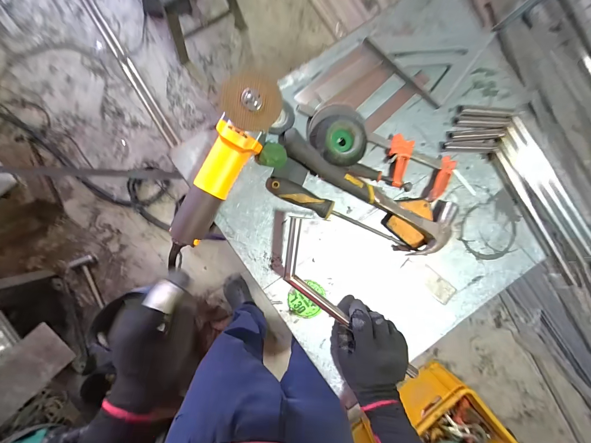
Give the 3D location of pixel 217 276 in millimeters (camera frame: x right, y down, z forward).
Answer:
(-381, 265, 1358)

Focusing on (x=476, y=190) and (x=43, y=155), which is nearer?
(x=476, y=190)

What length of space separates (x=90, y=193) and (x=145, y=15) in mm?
870

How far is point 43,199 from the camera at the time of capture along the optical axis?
4.007ft

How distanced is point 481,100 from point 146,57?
142.7cm

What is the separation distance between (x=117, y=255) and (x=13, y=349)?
0.50 meters

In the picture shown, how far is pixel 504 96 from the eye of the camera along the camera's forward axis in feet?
1.73

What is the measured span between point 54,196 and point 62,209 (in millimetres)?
66

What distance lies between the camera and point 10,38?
4.137 ft

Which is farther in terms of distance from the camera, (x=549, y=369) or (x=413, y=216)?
(x=549, y=369)

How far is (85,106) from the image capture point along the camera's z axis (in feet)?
4.23

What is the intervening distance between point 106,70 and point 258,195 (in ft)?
4.30

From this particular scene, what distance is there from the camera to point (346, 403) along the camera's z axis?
19.78 inches

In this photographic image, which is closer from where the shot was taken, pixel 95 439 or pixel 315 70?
pixel 95 439

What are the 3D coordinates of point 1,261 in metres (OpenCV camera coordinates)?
(-1.324, 0.181, 1.262)

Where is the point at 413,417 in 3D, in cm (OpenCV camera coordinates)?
(54.1, 90.4, 128.8)

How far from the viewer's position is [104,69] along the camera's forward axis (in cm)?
128.5

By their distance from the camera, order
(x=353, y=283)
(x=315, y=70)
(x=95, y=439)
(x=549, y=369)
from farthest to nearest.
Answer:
(x=549, y=369)
(x=353, y=283)
(x=315, y=70)
(x=95, y=439)

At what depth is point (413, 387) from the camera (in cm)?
137.5

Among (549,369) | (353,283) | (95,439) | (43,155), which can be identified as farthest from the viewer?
(549,369)

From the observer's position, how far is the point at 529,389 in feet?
5.09

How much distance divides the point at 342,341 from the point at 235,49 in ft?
4.55

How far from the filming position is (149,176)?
1.28m
